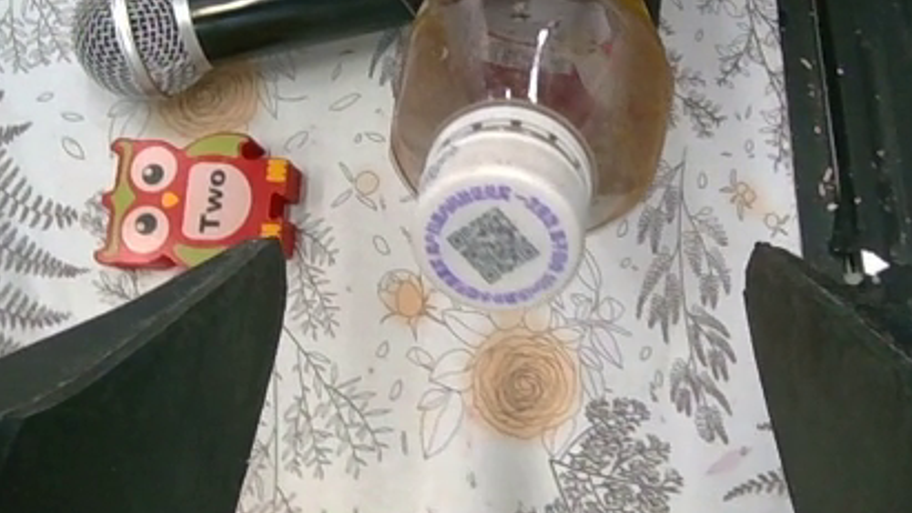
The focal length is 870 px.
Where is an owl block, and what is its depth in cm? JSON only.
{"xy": [178, 205], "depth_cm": 32.3}
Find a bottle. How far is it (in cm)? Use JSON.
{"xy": [533, 78], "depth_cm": 16.4}
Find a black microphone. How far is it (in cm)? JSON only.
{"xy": [154, 27], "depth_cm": 31.1}
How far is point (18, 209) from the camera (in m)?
0.34
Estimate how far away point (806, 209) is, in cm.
34.3
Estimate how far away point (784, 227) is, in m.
0.34
